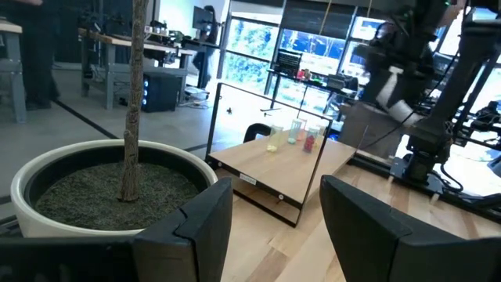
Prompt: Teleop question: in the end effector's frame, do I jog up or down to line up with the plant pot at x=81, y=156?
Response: down

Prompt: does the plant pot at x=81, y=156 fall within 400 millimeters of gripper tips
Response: yes

